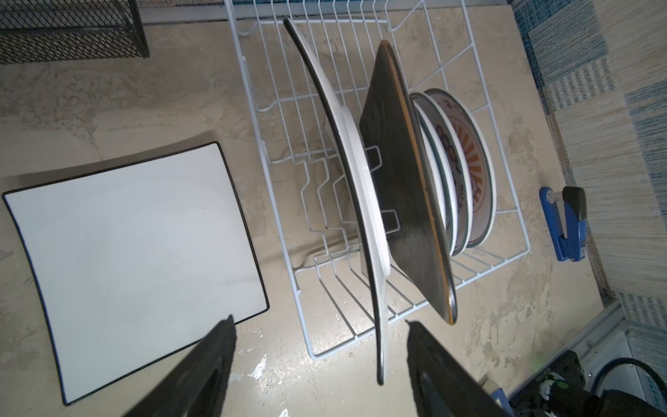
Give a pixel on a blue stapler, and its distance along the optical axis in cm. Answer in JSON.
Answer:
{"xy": [566, 223], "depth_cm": 48.6}

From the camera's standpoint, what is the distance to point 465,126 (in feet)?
0.747

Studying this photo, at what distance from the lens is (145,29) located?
314mm

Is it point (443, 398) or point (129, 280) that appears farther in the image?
point (129, 280)

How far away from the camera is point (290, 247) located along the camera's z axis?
0.341 metres

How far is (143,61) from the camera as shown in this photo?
31.0cm

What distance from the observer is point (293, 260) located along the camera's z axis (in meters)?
0.340

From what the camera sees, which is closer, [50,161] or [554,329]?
[50,161]

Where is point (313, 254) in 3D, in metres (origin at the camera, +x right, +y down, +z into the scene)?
(-0.011, 0.073, 0.349)

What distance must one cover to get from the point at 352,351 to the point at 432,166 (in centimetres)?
28.7

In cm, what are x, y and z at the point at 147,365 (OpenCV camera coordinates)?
(-20.1, 17.9, 27.2)

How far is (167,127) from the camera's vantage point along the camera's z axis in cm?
31.0

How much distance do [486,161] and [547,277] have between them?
1.541 ft

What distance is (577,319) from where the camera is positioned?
0.510m

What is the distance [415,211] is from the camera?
0.195m

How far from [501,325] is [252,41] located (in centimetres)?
64.2

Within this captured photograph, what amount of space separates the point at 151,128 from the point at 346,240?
30.4 centimetres

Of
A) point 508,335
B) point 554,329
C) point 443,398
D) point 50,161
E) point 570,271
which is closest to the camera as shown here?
point 443,398
